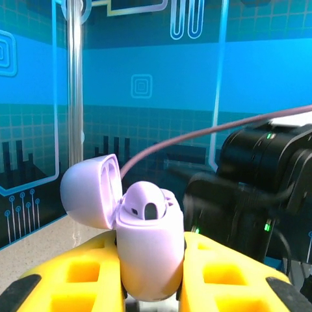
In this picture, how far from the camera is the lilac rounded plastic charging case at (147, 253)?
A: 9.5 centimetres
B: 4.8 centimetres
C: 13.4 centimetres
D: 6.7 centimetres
D
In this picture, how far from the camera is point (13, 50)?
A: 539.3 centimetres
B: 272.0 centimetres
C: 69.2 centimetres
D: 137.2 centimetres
C
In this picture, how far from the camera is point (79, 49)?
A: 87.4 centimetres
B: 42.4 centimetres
A
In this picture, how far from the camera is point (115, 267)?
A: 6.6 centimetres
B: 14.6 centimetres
A
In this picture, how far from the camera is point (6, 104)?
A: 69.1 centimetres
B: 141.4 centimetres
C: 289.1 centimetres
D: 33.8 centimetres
A
